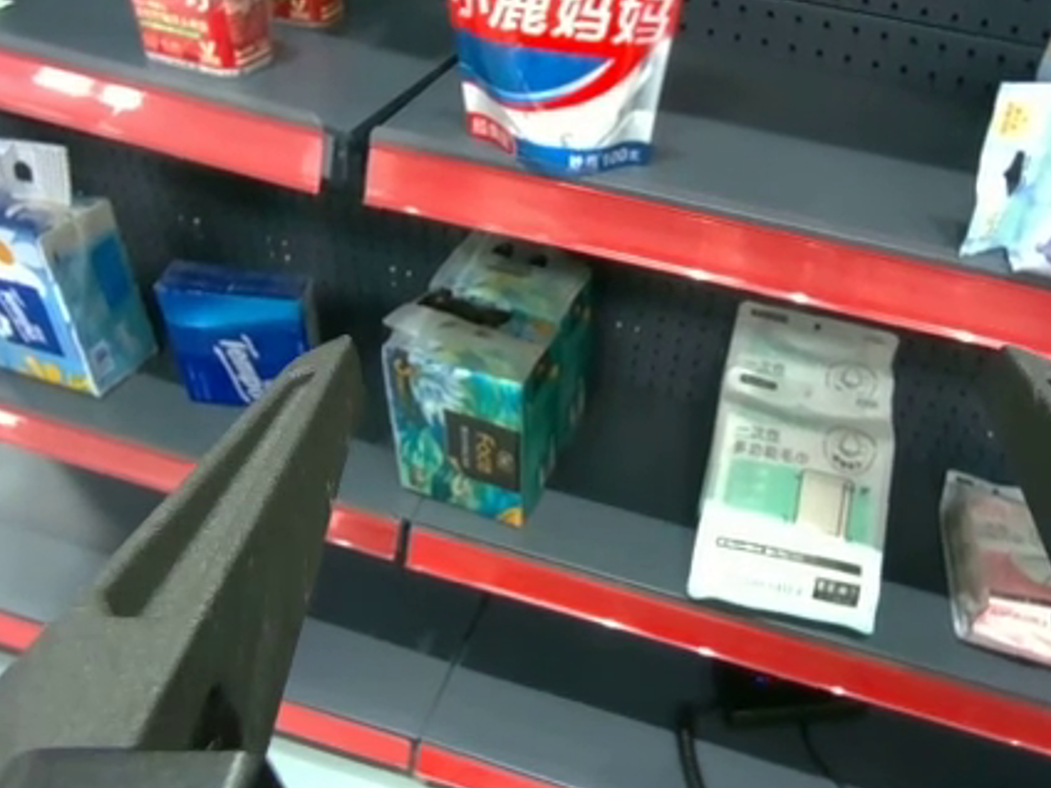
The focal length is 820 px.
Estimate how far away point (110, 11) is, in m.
0.616
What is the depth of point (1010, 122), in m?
0.464
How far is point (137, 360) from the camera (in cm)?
88.9
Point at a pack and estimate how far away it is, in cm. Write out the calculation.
Location: (561, 11)
Endpoints: (459, 61), (665, 61)
Apparent span = 665 − 459 = 206 px
Real span ≈ 13.1 cm
Depth = focal length × real span ÷ apparent span = 820 × 13.1 ÷ 206 = 52.1 cm
